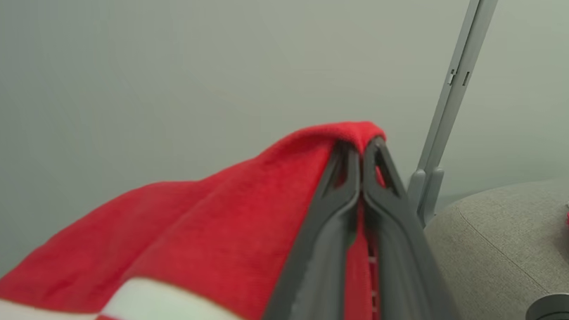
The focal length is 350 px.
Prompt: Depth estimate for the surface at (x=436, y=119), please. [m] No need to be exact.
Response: About 0.76 m

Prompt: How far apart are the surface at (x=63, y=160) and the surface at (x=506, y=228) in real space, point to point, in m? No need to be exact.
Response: About 0.65 m

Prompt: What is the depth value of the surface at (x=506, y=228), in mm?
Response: About 468 mm

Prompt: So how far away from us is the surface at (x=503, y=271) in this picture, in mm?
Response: About 432 mm

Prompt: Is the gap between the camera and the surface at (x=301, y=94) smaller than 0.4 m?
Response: No

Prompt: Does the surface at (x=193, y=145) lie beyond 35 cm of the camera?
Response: Yes

